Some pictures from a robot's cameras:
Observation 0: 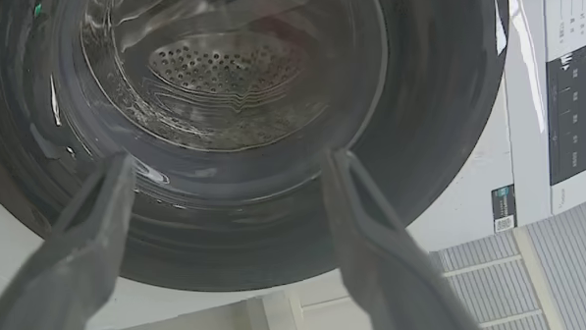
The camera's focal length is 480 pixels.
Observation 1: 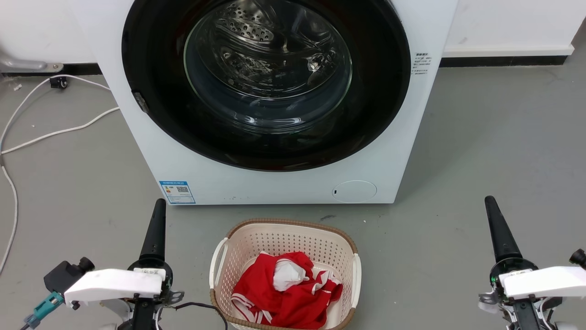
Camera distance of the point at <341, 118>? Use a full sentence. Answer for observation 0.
The range from the camera to the point at <341, 118> is 49.3 centimetres.

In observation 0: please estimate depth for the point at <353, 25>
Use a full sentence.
From the lens, the point at <353, 25> is about 44.0 centimetres away.

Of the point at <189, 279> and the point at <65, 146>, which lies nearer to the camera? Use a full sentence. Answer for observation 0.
Of the point at <189, 279> and the point at <65, 146>, the camera is closer to the point at <65, 146>.

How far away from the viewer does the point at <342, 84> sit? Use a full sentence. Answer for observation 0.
From where the picture was taken, the point at <342, 84> is about 47.9 centimetres away.

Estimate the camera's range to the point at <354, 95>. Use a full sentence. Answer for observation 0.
The camera depth at the point at <354, 95> is 47.5 centimetres.

